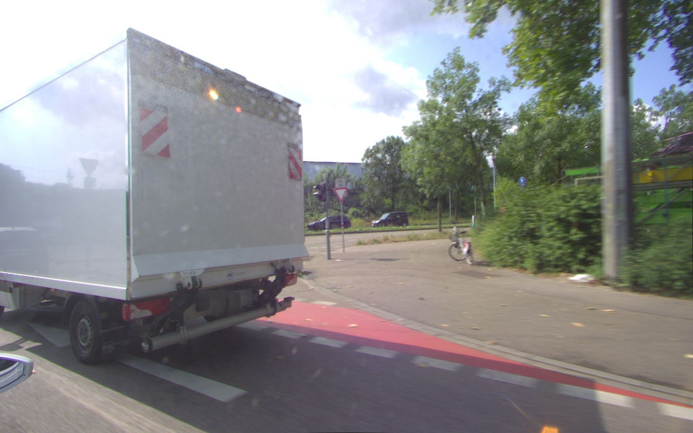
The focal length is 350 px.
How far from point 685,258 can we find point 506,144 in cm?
1807

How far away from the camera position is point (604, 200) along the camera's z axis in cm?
670

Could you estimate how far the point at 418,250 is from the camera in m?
15.6

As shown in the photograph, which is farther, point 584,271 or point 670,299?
point 584,271

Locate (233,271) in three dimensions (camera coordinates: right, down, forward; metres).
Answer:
(-1.42, 0.58, 4.43)

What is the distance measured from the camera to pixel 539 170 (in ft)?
69.6

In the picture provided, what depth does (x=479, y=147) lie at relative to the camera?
16714mm

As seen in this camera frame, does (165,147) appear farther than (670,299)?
No

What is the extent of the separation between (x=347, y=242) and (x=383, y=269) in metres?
13.2

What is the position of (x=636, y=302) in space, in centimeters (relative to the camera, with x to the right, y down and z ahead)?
(462, 121, 564)

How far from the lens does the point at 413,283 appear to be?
8163 millimetres

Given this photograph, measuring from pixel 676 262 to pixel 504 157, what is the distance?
18.4m

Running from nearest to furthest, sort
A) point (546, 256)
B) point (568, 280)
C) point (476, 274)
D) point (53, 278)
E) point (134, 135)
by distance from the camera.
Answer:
1. point (134, 135)
2. point (53, 278)
3. point (568, 280)
4. point (546, 256)
5. point (476, 274)

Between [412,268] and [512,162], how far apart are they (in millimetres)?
17196

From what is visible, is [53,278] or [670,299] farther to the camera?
[670,299]

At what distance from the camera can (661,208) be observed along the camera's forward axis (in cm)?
1278

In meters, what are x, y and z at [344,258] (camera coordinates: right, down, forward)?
(-0.11, 1.38, 14.17)

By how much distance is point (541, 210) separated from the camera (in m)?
8.30

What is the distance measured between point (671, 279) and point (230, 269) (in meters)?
6.96

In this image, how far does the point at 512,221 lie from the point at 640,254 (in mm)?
3354

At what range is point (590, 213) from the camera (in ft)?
22.2

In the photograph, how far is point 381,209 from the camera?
58.3 metres

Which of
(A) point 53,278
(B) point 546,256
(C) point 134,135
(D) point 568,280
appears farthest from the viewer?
(B) point 546,256
